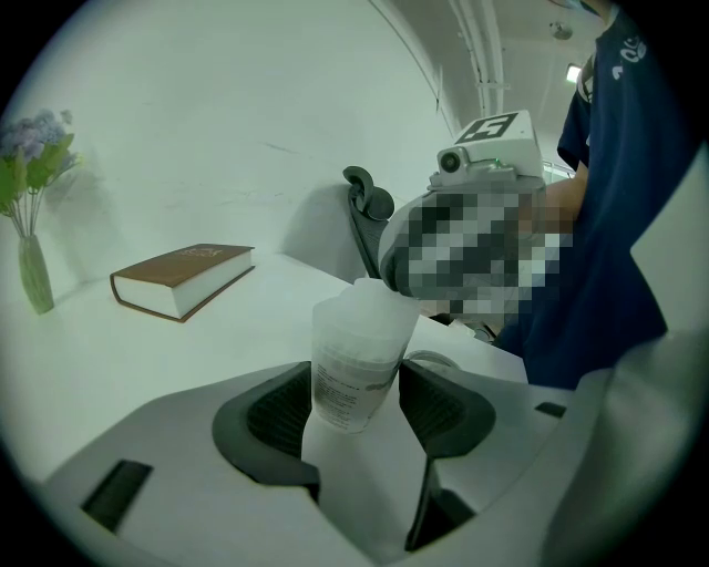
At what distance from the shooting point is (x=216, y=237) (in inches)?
13.58

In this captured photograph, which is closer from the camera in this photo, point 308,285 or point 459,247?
point 459,247

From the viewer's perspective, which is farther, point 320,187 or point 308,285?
point 320,187

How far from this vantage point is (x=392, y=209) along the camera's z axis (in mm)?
748

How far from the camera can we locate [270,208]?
1.422 ft

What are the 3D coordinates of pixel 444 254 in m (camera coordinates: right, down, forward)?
(0.042, -0.014, 0.073)

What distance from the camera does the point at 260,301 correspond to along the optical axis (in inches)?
8.93

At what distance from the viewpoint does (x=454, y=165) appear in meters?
0.113

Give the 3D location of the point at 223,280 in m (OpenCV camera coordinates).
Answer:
(-0.221, -0.003, 0.236)

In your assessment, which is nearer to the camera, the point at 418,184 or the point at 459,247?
the point at 459,247

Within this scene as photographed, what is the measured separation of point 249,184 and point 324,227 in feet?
0.977

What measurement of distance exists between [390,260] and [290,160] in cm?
53.4

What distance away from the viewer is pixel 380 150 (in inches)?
27.23

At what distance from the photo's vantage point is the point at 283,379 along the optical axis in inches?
2.59

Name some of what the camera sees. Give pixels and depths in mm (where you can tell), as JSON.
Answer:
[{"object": "cotton swab container", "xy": [351, 366], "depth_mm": 62}, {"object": "lid", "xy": [370, 291]}]

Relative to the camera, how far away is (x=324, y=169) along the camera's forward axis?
51.8 centimetres

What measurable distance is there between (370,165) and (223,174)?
61.2 centimetres

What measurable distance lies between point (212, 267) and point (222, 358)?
15.1 cm
